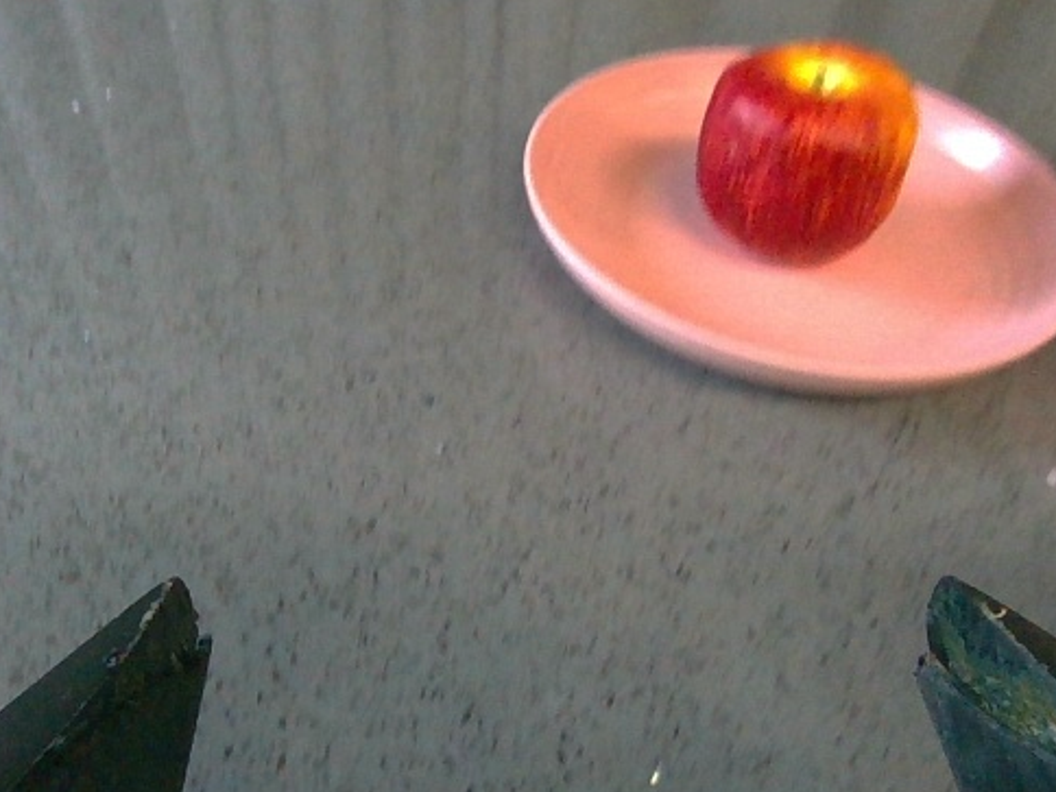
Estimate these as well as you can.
- Check whether the apple at pixel (806, 142) measures more than 4 cm from side to side. Write 1 for yes and 0 for no.
- 1
- Need depth of the plate at pixel (976, 269) from the camera. A rough figure will do.
- About 31 cm.
- Report the depth value at the apple at pixel (806, 142). A rough figure will do.
- About 27 cm.
